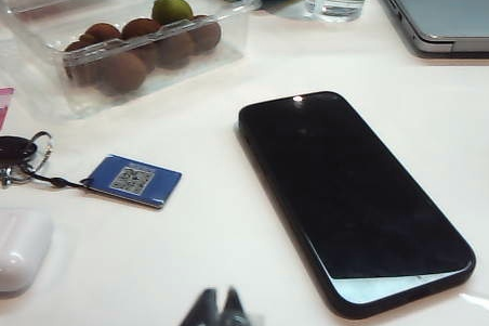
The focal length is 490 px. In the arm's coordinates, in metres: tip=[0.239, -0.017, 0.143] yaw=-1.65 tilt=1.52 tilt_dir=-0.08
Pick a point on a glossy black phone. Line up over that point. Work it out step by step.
Glossy black phone: at (382, 250)
Where the gripper would land: below the image
Offset right in the image ~ 0.069 m
Offset up in the image ~ 0.115 m
Image right, in the arm's axes = (cos(yaw), sin(yaw)) = (cos(-1.65), sin(-1.65)) = (-0.079, -0.997)
Image up, in the arm's axes = (-sin(yaw), cos(yaw)) = (0.997, -0.079)
Move = offset right * image right + offset up * image up = 0.069 * (-0.079, -0.997) + 0.115 * (0.997, -0.079) = (0.109, -0.078) m
Target = tip + move = (0.239, -0.017) + (0.109, -0.078) = (0.348, -0.095) m
Distance to move = sqrt(0.109**2 + (-0.078)**2) = 0.134 m
Lined up to begin with (within 0.02 m)? 0.134 >= 0.02, so no
